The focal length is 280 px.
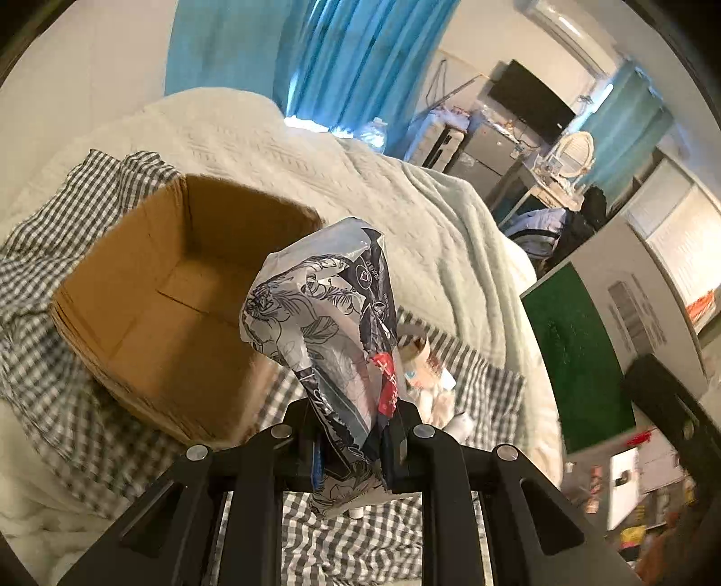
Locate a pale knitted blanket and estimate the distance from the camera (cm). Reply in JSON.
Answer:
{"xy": [360, 180], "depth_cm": 64.9}

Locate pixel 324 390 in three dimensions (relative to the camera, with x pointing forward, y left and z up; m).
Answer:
(0.080, 0.008, -0.024)

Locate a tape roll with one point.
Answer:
(417,347)

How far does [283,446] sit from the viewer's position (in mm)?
73

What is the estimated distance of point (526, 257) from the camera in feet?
2.929

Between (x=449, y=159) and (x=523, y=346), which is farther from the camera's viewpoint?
(x=449, y=159)

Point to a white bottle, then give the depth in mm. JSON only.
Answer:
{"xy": [459, 425], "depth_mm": 387}

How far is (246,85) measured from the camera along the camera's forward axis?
1.088 m

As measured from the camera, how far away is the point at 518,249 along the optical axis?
2.918 ft

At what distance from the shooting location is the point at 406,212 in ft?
2.043

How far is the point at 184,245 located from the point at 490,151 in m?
2.062

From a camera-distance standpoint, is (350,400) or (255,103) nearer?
(350,400)

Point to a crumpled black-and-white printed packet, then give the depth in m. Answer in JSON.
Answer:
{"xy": [331, 334], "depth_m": 0.082}

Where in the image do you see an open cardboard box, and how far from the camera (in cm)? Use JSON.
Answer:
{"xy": [180, 306], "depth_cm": 33.9}

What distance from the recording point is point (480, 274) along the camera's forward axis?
58.8 cm

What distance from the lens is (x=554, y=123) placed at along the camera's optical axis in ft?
4.696

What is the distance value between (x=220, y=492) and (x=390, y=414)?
0.199 feet

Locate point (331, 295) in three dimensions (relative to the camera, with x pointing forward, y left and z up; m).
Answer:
(0.083, 0.006, 0.004)

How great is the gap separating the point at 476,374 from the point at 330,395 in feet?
1.578

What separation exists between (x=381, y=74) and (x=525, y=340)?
2.179m

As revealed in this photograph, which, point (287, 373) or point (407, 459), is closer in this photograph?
point (407, 459)

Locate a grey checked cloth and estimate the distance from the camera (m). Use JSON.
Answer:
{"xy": [405, 540], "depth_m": 0.285}

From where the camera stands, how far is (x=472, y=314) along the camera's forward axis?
1.723 ft
